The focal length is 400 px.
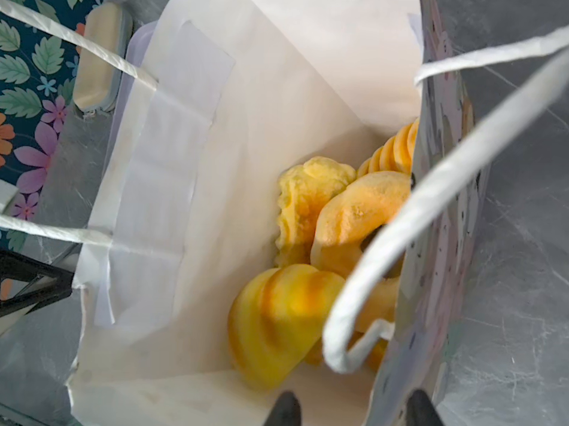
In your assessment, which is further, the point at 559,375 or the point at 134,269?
the point at 559,375

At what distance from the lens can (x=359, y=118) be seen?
353 mm

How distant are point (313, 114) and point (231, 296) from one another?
0.459 feet

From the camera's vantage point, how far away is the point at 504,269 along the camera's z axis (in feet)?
1.094

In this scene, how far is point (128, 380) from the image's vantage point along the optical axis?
205 millimetres

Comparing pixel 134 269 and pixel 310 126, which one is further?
pixel 310 126

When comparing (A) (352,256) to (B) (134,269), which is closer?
(B) (134,269)

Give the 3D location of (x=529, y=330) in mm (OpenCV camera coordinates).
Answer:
(204, 92, 315)

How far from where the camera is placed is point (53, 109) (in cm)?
83.0

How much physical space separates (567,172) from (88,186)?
2.145ft

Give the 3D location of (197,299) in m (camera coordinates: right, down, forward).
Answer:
(-0.047, 0.046, 0.247)

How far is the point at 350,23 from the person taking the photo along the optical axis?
0.699ft

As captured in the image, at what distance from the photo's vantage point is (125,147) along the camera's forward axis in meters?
0.208

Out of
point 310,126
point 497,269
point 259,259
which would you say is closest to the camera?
point 259,259

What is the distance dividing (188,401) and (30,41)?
0.804 metres

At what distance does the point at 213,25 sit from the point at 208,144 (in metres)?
0.063

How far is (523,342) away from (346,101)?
23.9 cm

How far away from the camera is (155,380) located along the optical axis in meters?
0.216

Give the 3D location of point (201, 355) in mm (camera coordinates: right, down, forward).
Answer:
(-45, 75, 247)

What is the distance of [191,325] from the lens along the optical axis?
242 millimetres

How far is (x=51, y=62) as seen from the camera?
2.679 feet

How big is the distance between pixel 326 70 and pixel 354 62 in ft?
0.099

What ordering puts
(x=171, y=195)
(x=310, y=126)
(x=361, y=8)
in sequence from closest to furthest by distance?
(x=361, y=8), (x=171, y=195), (x=310, y=126)
